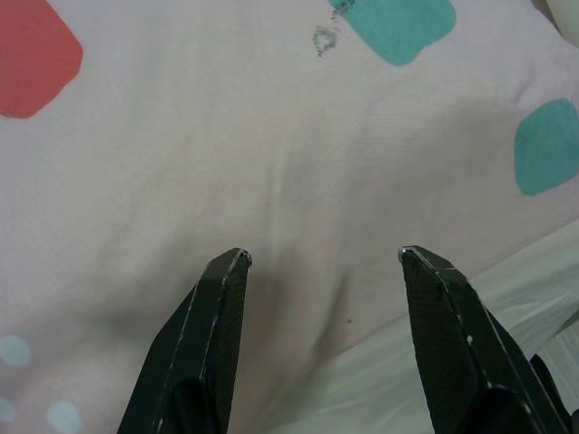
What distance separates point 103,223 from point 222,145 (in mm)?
48

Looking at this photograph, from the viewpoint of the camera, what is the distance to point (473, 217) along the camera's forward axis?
0.18m

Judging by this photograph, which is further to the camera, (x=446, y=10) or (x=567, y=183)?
(x=567, y=183)

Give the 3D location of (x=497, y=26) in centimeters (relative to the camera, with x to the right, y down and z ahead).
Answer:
(8.9, -8.1, 16.7)

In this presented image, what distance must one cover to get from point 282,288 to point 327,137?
6.1 centimetres

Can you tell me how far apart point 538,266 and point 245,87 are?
0.22 m

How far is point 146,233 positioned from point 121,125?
0.123 ft

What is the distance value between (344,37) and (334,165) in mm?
50

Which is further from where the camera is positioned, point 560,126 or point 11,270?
point 560,126

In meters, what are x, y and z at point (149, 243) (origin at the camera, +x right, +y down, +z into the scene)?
(-0.048, 0.009, 0.136)

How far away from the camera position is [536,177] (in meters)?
0.18

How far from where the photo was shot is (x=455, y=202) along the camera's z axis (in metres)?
0.17

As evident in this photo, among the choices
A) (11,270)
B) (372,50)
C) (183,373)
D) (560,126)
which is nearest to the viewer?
(183,373)

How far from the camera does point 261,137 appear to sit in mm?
140

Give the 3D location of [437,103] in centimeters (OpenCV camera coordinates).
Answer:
(5.8, -4.5, 15.3)

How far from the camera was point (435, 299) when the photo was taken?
0.284ft

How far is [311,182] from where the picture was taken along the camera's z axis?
5.70 inches

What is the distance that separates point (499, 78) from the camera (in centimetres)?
16.1

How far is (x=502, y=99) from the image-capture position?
0.530 ft

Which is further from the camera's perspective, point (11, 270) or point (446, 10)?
point (446, 10)

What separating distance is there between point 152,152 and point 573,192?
19.8cm

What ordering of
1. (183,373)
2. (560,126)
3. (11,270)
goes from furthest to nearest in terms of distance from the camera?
(560,126) → (11,270) → (183,373)

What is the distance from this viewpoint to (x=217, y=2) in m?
0.15
